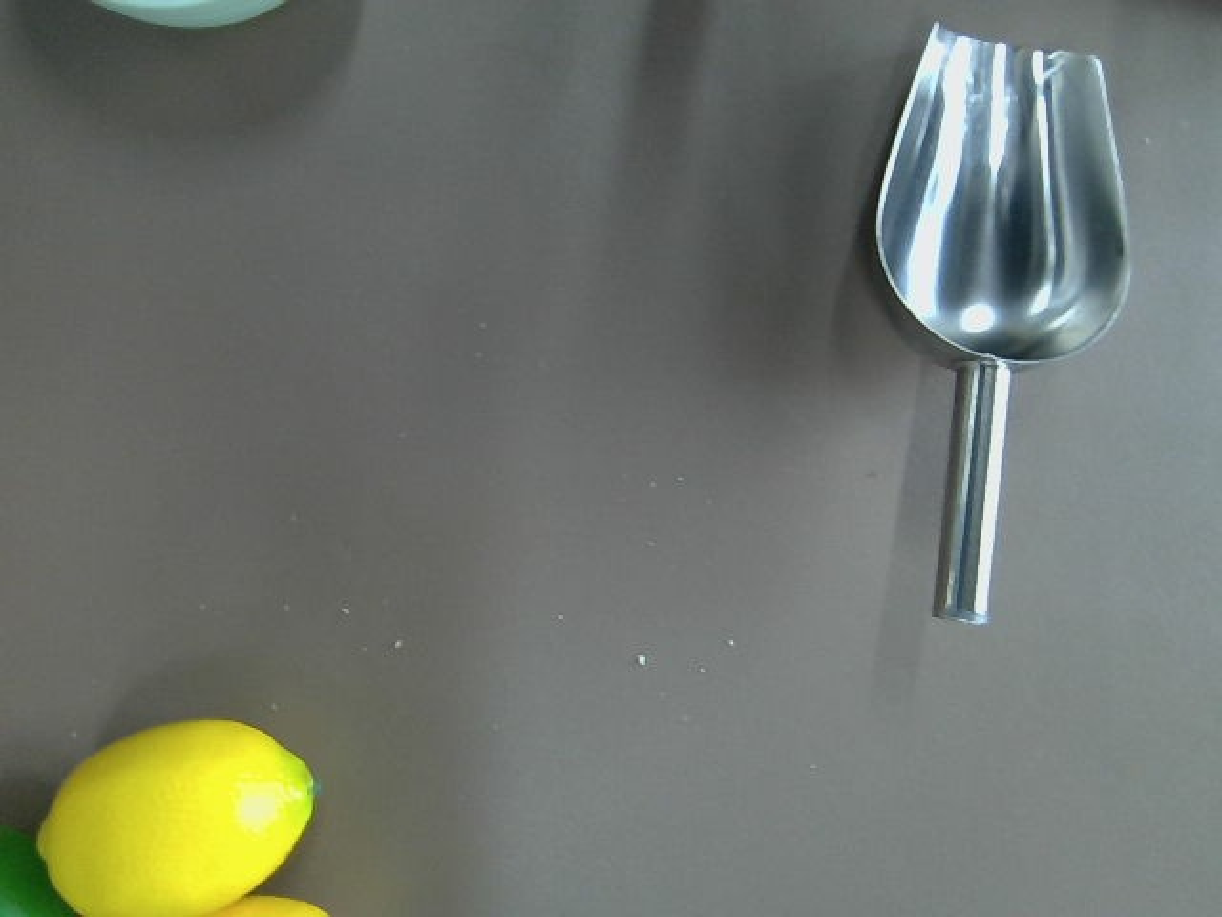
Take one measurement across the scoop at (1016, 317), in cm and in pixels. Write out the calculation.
Physical size ≈ 8.1 cm
Edges: (906, 330), (1119, 305)
Size in pixels = √((1119 - 906)² + (330 - 305)²) = 214 px
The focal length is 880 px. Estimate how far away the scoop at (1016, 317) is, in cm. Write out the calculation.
Depth = focal length × physical size / size in pixels = 880 × 8.1 / 214 = 33.3 cm
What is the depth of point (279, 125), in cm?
35.1
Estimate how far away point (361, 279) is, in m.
0.353
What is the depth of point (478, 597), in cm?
35.5
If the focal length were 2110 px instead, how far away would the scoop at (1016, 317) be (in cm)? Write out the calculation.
Depth = focal length × physical size / size in pixels = 2110 × 8.1 / 214 = 79.9 cm
